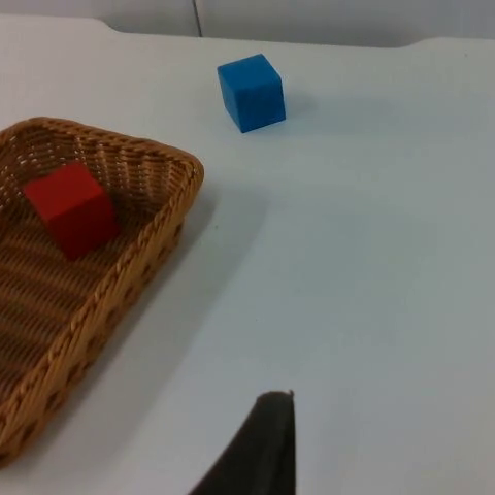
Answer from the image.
The real width of the red cube located at (70, 201) is roughly 5.0 cm.
Of the blue cube located at (252, 85) and the red cube located at (70, 201), the shallower in depth is the red cube.
